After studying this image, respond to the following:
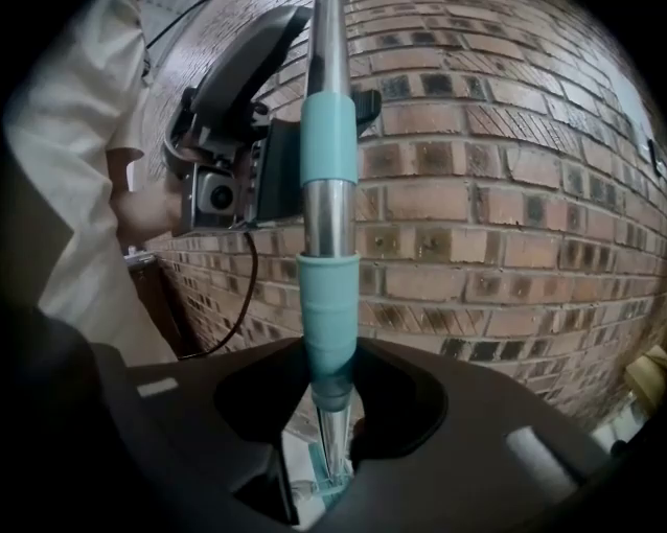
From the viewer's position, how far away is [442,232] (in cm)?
18.6

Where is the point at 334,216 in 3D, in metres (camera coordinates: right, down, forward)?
(0.000, -0.023, 0.071)

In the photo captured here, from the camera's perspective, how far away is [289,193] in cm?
10.7

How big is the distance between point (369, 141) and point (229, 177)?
19.7cm

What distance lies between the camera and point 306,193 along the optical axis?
0.238 ft

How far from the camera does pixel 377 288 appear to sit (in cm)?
24.7

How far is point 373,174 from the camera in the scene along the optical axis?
201 millimetres

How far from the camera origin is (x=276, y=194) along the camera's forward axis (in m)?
0.107

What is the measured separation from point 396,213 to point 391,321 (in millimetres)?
175

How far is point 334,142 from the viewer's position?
0.064m

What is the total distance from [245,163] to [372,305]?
10.12 inches

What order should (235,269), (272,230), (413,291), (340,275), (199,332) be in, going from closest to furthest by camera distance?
(340,275), (413,291), (272,230), (235,269), (199,332)

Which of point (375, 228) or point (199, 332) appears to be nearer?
point (375, 228)

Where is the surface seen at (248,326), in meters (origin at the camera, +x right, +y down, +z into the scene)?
(-0.268, 0.191, 0.447)

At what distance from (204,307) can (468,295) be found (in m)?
0.901

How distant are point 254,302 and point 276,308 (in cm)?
8.1

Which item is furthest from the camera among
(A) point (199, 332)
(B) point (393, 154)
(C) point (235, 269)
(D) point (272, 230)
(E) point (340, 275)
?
(A) point (199, 332)

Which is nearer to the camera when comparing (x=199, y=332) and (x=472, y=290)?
(x=472, y=290)

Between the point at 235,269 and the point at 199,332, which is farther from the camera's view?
the point at 199,332

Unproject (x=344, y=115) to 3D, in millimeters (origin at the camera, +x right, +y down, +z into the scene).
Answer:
(6, -78, 62)

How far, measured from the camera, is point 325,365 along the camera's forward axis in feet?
0.283

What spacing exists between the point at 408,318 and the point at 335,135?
0.856ft

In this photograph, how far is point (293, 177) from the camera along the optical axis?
0.334 feet
